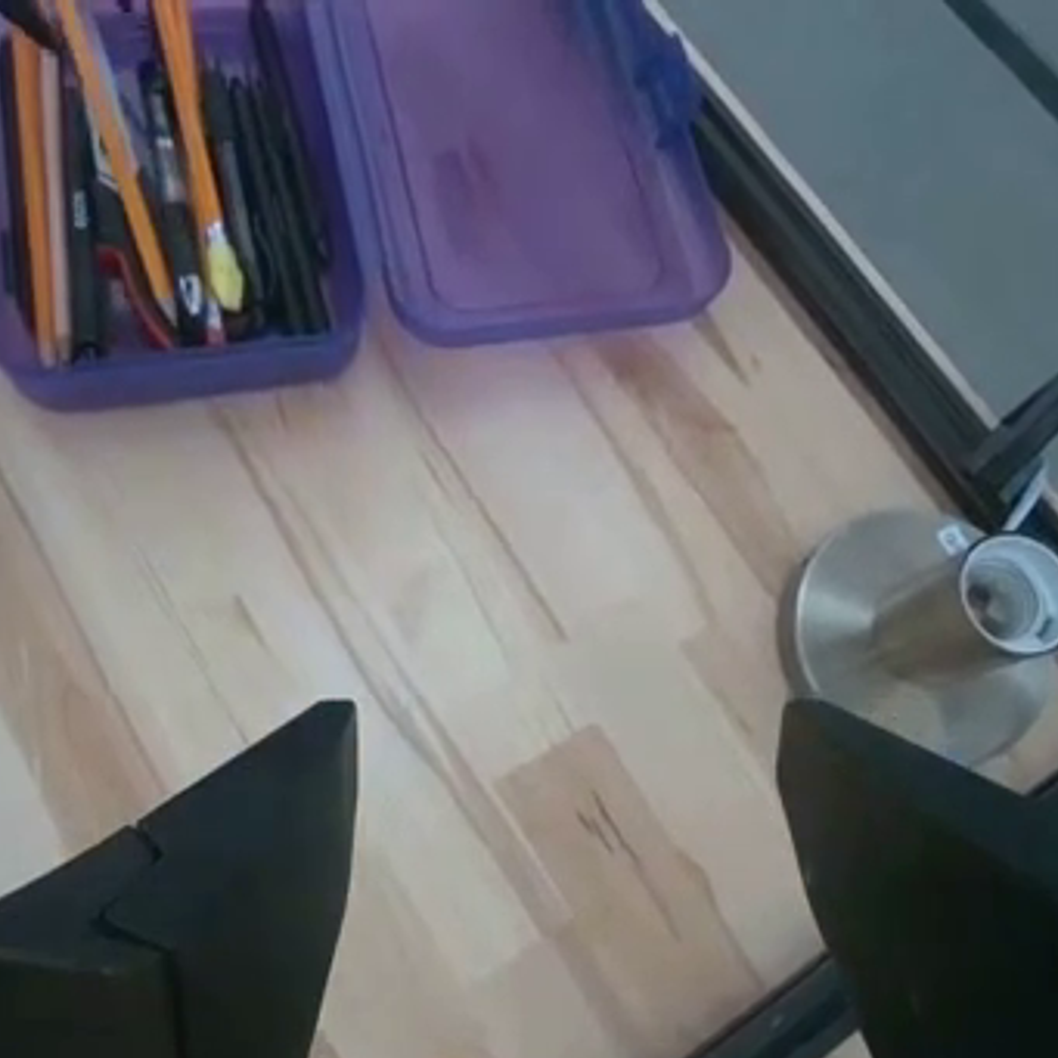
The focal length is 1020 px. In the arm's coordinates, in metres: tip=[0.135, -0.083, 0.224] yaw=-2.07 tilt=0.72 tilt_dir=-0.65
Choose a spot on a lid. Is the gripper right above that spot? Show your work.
Lid: pixel (522, 97)
Going straight down, the gripper lands at: (412, 867)
Offset right in the picture ≈ 0.039 m
Offset up in the picture ≈ 0.329 m
Picture right, in the arm's axes = (cos(yaw), sin(yaw)) = (cos(-2.07), sin(-2.07)) = (-0.479, -0.878)
Picture up, in the arm's axes = (-sin(yaw), cos(yaw)) = (0.878, -0.479)
Move = offset right · picture right + offset up · picture up = 0.039 · (-0.479, -0.878) + 0.329 · (0.878, -0.479) = (0.270, -0.192) m
Goal = tip + move = (0.135, -0.083) + (0.270, -0.192) = (0.405, -0.275) m
Length of the move = √(0.270² + (-0.192)²) = 0.331 m
Lined up (within 0.02 m)? 0.331 ≥ 0.02, so no
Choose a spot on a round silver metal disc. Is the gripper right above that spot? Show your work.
Round silver metal disc: pixel (963, 715)
Going straight down, the gripper lands at: (412, 867)
Offset right in the picture ≈ 0.193 m
Offset up in the picture ≈ 0.053 m
Picture right, in the arm's axes = (cos(yaw), sin(yaw)) = (cos(-2.07), sin(-2.07)) = (-0.479, -0.878)
Picture up, in the arm's axes = (-sin(yaw), cos(yaw)) = (0.878, -0.479)
Move = offset right · picture right + offset up · picture up = 0.193 · (-0.479, -0.878) + 0.053 · (0.878, -0.479) = (-0.046, -0.195) m
Goal = tip + move = (0.135, -0.083) + (-0.046, -0.195) = (0.089, -0.278) m
Length of the move = √((-0.046)² + (-0.195)²) = 0.200 m
Lined up (within 0.02 m)? 0.200 ≥ 0.02, so no
